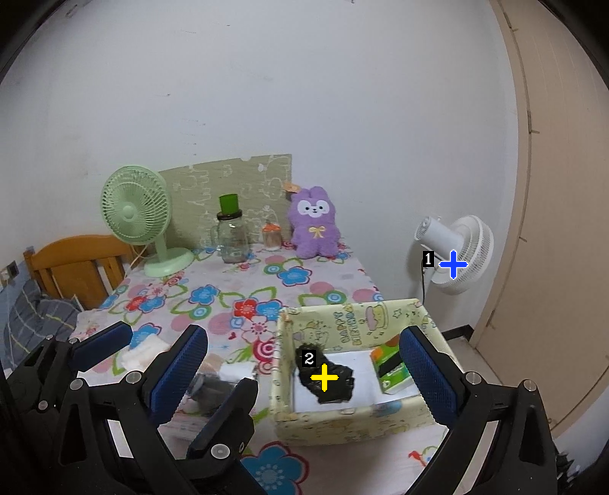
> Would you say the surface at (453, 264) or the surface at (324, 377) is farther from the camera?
The surface at (453, 264), by depth.
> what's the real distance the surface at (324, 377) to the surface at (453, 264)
approx 61.5 cm
